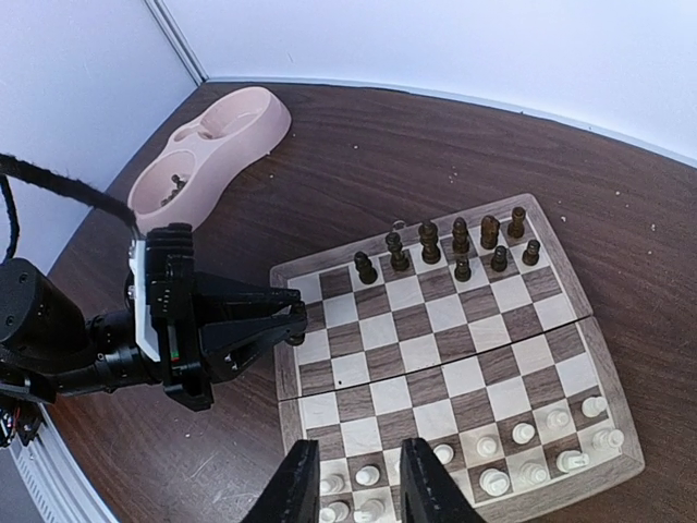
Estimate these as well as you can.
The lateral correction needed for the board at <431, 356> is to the right.
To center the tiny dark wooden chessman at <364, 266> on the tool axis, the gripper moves 0.3 in to the right and 1.9 in down.
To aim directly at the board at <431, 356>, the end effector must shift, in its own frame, down.
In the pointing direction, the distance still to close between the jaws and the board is 6.9 in.
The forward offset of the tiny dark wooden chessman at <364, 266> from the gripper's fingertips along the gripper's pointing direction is 9.0 in.
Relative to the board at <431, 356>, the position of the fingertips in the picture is lower.
